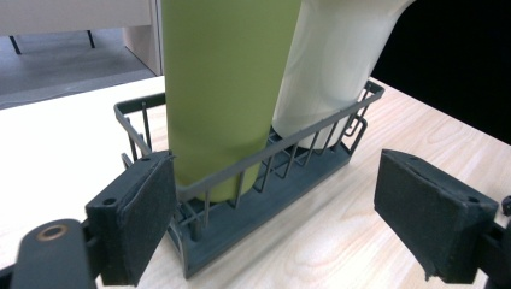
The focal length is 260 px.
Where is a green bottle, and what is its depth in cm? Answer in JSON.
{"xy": [228, 36], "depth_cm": 11.2}
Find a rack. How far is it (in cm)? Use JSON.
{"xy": [263, 201], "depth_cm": 24.1}
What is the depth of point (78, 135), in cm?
29.6
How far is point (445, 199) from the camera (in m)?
0.065
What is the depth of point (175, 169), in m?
0.176
